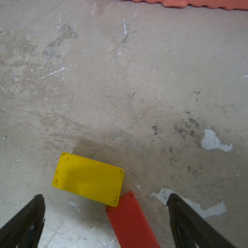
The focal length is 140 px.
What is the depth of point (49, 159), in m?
0.154
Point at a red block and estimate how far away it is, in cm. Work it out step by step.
Pixel: (130, 221)
Edges: (115, 233), (146, 218)
Size in pixels = sqrt((146 - 115)**2 + (233 - 218)**2) = 34 px
True size ~ 2.9 cm
Depth = focal length * true size / size in pixels = 140 * 2.9 / 34 = 11.9 cm
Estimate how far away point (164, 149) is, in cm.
14.8
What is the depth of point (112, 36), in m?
0.192
